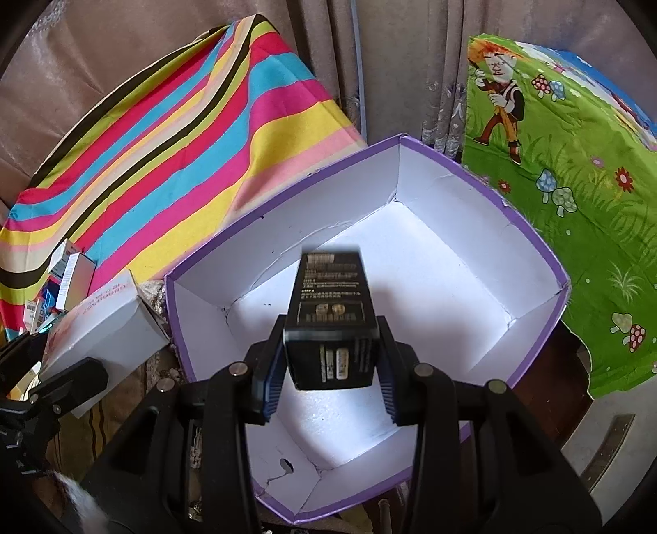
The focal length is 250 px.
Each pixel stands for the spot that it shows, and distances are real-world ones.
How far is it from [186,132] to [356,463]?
52.6 cm

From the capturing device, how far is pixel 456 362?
232mm

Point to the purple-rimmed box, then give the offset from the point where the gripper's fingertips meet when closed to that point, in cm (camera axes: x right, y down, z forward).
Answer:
(534, 254), offset (18.5, -3.8, 4.9)

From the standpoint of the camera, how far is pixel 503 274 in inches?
9.08

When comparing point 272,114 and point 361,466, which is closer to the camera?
point 361,466

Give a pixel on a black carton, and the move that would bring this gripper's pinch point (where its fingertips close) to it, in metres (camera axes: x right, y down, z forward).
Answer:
(331, 321), offset (-0.002, -0.011, -0.032)

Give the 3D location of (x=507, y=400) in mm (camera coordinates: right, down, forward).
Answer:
(54, 44, 54)

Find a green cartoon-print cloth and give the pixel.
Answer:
[575, 184]

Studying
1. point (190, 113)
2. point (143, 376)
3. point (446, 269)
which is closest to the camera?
point (143, 376)

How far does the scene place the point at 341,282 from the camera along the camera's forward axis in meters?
0.118

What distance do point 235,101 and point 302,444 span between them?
1.449ft

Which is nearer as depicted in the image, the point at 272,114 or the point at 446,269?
the point at 272,114

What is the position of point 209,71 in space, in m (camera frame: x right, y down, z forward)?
(-0.279, -0.417, 0.407)

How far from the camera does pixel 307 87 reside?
247 mm

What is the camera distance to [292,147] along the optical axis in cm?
23.7

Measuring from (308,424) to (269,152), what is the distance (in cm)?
27.6

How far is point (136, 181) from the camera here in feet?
1.009

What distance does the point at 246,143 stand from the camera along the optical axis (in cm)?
25.4

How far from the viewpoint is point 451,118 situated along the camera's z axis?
2.533 ft

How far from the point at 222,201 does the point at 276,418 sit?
23.6 centimetres
